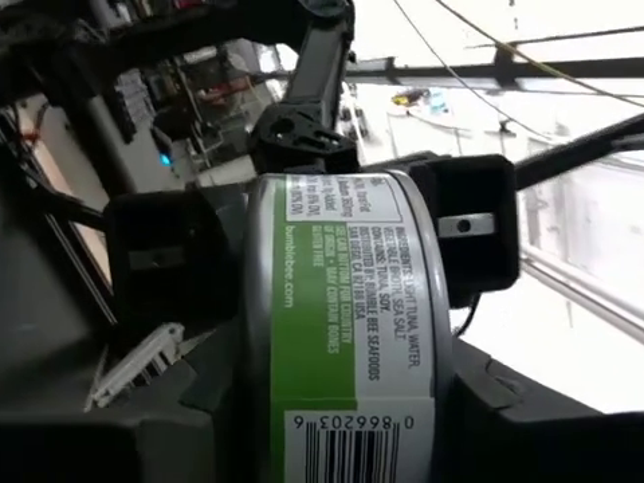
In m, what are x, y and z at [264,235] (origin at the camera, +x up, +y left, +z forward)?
(0.001, 0.010, 0.075)

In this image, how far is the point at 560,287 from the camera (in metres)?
3.700

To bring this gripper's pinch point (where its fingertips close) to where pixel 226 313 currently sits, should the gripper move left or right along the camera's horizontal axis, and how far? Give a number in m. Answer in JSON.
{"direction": "left", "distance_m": 0.043}

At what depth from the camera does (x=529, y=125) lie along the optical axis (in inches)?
156.93

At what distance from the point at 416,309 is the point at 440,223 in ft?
0.452

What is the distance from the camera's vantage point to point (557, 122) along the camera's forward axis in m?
3.762

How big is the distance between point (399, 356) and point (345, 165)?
24.4 centimetres

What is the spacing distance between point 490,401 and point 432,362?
0.013m

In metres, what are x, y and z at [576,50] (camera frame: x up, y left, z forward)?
(1.396, -1.846, 3.335)

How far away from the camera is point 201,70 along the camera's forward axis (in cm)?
365.5

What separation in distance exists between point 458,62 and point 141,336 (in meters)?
4.360

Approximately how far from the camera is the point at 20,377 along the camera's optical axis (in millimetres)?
377

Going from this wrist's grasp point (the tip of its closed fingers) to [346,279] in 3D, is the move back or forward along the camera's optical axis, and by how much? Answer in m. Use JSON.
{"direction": "back", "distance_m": 0.039}

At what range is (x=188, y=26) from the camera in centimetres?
46.9

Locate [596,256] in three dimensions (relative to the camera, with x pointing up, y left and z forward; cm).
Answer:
(-12.5, -217.4, 364.1)

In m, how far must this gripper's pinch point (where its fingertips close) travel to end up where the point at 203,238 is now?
0.098

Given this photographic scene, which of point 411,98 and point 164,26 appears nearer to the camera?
point 164,26

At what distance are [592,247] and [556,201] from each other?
1.675ft

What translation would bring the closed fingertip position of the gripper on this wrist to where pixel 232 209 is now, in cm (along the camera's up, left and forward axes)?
(3.2, 3.4, 5.3)

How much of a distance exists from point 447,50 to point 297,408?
471.6 centimetres

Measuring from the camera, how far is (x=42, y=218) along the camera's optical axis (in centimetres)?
52.0

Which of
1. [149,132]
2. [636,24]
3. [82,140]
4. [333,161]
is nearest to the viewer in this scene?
[333,161]

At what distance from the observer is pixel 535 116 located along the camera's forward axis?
3.912 meters

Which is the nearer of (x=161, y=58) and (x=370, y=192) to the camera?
(x=370, y=192)

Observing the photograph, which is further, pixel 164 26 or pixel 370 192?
pixel 164 26

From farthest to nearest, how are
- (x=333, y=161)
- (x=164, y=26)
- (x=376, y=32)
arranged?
(x=376, y=32) > (x=164, y=26) > (x=333, y=161)

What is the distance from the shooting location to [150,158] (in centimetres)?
108.5
